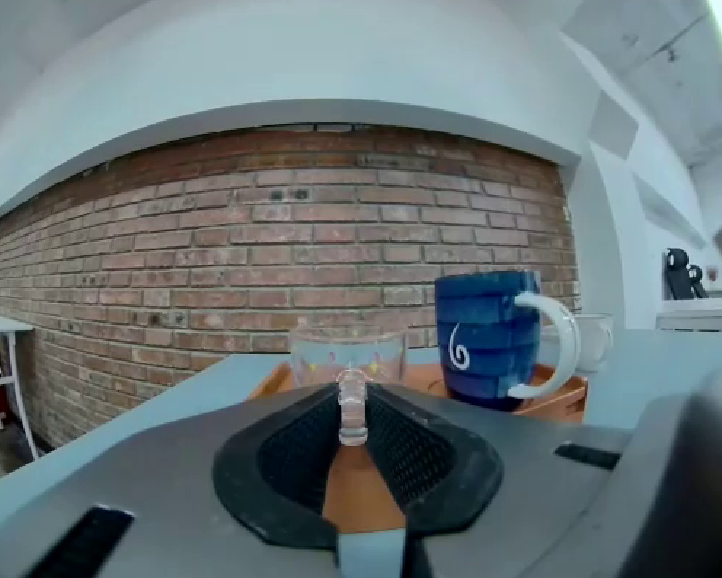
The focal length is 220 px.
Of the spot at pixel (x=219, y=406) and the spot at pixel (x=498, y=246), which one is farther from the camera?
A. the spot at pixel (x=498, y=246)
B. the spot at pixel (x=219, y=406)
A
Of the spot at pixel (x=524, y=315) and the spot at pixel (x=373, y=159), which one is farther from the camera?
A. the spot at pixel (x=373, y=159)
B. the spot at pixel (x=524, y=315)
A
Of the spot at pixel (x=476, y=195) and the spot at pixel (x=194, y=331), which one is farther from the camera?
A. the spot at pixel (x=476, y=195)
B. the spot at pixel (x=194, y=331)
A
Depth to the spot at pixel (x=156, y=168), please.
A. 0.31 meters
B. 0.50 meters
B
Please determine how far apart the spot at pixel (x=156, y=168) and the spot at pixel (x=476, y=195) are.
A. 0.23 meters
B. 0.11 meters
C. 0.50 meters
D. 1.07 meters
D
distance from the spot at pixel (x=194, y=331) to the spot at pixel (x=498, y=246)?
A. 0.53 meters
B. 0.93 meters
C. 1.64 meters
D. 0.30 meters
B
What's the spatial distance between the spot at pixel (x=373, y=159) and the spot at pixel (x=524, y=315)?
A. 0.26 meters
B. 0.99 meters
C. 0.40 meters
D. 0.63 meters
D
